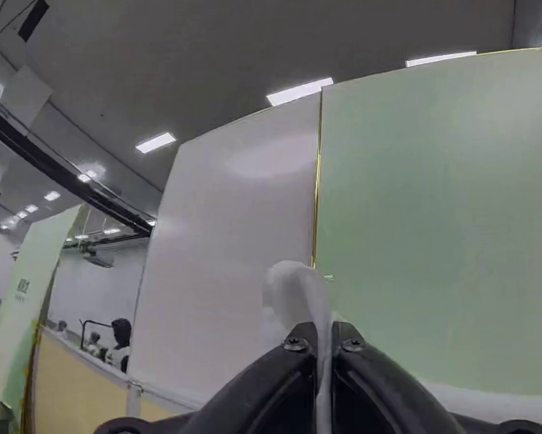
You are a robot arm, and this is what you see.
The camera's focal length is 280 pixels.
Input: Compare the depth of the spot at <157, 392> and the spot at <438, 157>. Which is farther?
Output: The spot at <157, 392>
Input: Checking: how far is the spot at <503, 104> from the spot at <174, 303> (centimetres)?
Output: Around 77.2 centimeters
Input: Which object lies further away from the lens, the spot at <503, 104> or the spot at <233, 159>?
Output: The spot at <233, 159>
